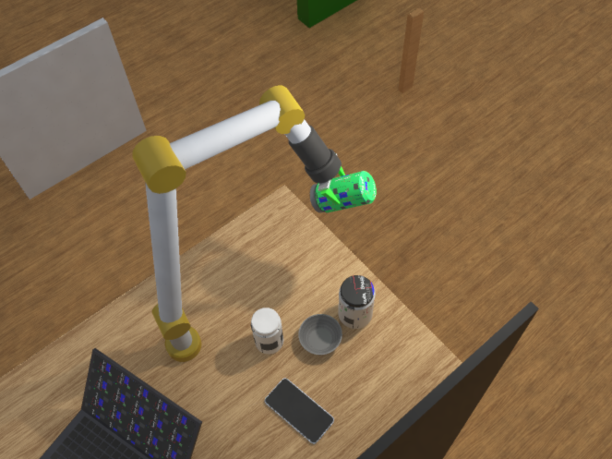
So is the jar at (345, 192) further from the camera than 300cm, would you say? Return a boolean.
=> false
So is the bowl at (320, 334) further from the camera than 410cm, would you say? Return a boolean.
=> false
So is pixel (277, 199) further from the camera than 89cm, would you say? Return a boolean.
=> true
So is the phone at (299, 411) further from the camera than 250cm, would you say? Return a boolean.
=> false
